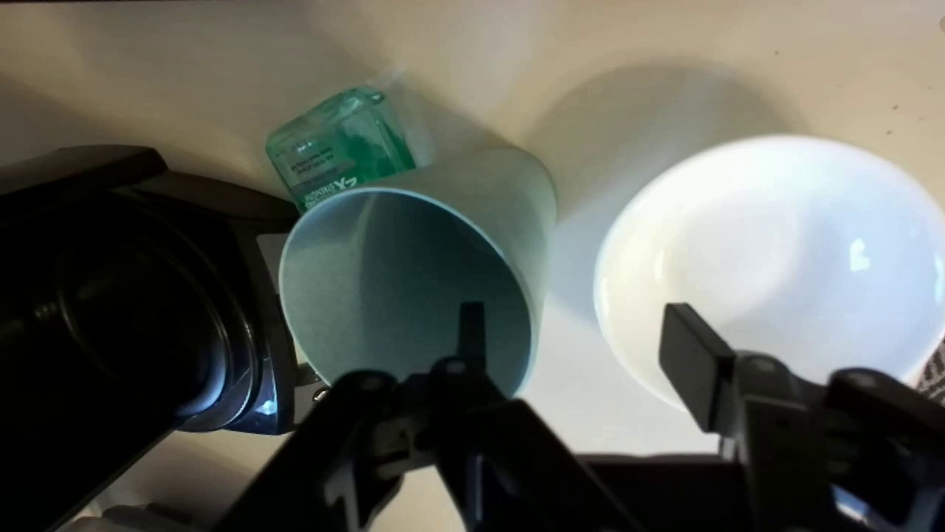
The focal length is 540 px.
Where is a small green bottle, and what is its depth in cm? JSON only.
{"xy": [339, 144], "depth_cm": 25.4}
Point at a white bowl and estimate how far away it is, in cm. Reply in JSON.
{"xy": [746, 244], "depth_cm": 24.9}
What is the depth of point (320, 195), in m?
0.264
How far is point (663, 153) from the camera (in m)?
0.248
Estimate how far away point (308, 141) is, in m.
0.254
